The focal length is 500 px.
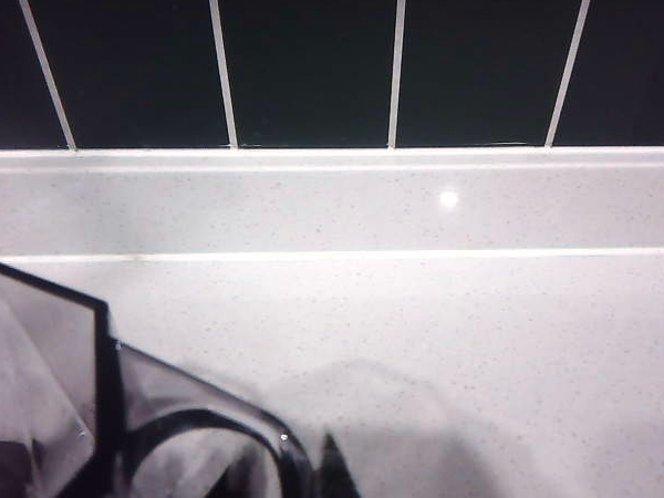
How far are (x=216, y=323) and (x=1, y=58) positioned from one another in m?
0.15

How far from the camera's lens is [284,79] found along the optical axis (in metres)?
0.22

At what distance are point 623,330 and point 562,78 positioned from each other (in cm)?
11.6

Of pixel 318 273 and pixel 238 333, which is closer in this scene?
pixel 238 333

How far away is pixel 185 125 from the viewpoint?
237 millimetres

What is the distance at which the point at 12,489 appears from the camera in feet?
0.55

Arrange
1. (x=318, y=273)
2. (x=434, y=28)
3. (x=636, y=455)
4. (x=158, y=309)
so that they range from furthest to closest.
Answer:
(x=318, y=273), (x=158, y=309), (x=434, y=28), (x=636, y=455)

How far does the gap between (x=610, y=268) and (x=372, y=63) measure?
0.522 ft

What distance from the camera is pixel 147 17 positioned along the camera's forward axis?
0.21 metres

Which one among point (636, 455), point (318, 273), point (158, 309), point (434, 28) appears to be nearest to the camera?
point (636, 455)

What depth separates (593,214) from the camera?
253 mm

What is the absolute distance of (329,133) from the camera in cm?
24.0

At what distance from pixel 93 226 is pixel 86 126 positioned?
0.05 meters

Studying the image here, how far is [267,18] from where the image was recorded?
0.21m

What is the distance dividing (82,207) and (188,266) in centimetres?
5.7

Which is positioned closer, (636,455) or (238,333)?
(636,455)

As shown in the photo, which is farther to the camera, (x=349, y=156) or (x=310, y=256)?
(x=310, y=256)

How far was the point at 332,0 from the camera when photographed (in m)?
0.20

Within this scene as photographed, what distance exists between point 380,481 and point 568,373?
0.09 meters

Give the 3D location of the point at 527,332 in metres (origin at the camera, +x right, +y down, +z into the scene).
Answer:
(0.086, 0.037, 0.222)

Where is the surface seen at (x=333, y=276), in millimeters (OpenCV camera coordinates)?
(1, 14, 254)

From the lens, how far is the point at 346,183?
24.1cm

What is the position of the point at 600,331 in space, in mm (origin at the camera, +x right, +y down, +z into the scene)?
(119, 37, 223)
